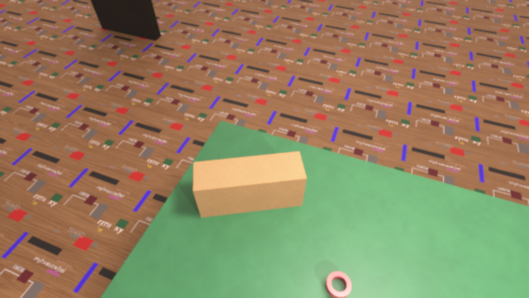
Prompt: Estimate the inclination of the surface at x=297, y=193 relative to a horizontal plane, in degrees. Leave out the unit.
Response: 90

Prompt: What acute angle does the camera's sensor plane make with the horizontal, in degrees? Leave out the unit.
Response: 41

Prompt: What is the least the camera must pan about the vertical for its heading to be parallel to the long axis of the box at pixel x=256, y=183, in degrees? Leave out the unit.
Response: 82

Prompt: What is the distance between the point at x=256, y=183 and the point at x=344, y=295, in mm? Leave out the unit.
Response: 290

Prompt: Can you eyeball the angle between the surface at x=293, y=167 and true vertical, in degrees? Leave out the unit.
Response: 90

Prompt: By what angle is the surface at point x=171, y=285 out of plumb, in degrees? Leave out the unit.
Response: 90

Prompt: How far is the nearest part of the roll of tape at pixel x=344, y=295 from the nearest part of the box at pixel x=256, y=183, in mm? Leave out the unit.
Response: 179

